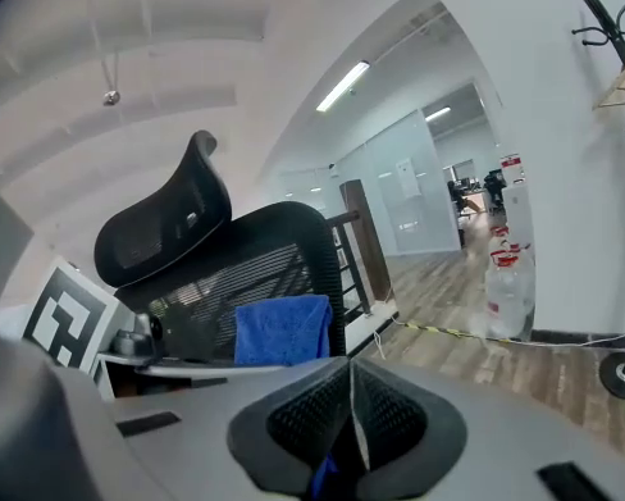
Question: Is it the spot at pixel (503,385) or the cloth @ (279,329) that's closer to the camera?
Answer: the cloth @ (279,329)

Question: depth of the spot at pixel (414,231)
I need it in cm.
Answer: ~316.4 cm

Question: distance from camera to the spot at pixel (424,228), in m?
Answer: ~2.978 m

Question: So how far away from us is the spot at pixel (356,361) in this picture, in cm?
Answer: ~9.1 cm

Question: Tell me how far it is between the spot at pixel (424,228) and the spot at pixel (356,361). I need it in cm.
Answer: ~347.9 cm

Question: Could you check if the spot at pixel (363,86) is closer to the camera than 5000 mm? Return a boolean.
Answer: true

